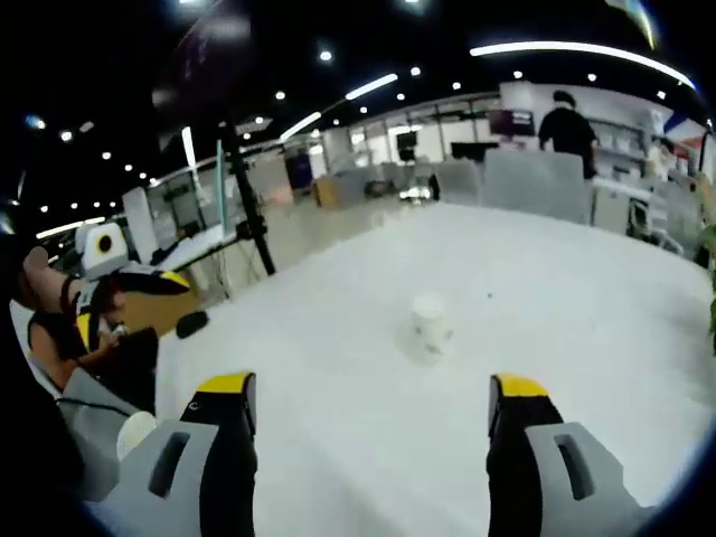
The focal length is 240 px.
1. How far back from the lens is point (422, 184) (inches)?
183.6 inches
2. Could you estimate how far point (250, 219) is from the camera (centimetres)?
65.9 centimetres
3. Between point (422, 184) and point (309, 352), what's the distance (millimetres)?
4902 millimetres
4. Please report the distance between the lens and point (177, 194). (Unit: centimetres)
387.4 centimetres
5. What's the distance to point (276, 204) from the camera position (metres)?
5.369 metres
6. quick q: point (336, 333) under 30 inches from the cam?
yes
